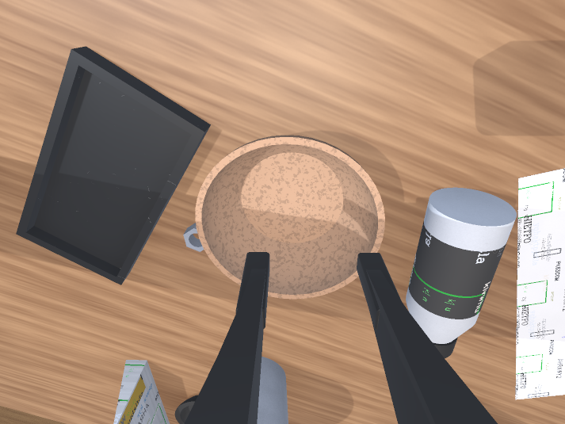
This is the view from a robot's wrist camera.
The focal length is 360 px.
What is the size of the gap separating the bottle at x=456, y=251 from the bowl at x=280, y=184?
Approx. 0.028 metres

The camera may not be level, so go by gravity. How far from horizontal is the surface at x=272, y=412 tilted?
Approx. 83°

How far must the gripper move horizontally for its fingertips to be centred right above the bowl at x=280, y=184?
Approx. 0.024 metres

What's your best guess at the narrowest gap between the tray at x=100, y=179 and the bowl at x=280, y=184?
Approx. 0.019 metres

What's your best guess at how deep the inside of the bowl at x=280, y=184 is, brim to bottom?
Approx. 0.031 metres

